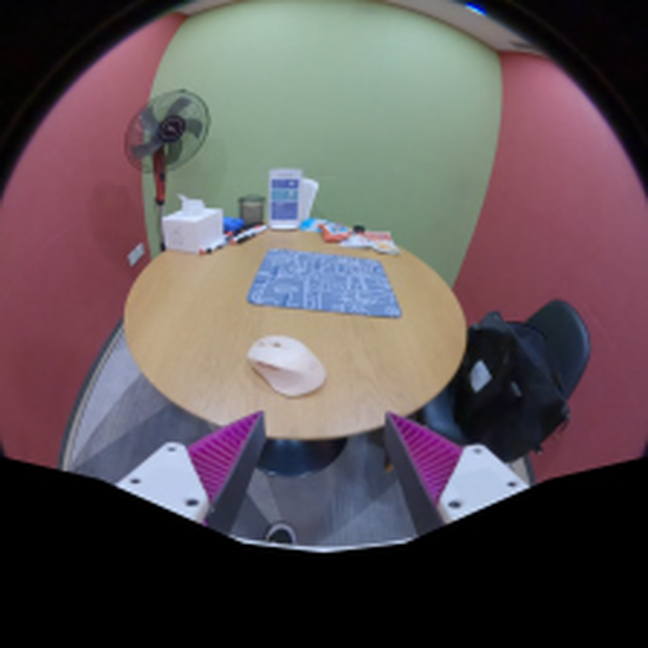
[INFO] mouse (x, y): (284, 363)
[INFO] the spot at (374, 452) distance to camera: 979 millimeters
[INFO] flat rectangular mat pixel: (322, 282)
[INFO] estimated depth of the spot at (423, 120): 1078 millimeters
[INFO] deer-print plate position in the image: no deer-print plate visible
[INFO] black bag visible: Y
